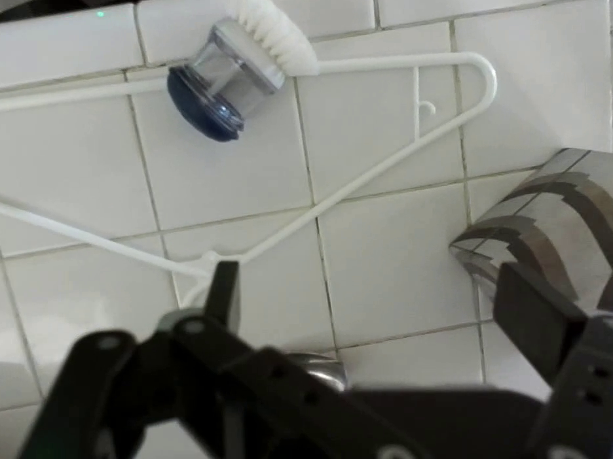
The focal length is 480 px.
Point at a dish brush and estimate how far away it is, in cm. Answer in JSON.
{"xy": [232, 80], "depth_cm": 28.3}
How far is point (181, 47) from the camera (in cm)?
31.8
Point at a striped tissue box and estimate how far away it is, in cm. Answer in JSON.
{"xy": [572, 217], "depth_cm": 27.8}
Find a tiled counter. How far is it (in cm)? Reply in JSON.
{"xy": [396, 250], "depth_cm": 35.7}
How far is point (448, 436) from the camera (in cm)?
8.4
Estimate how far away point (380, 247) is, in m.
0.355
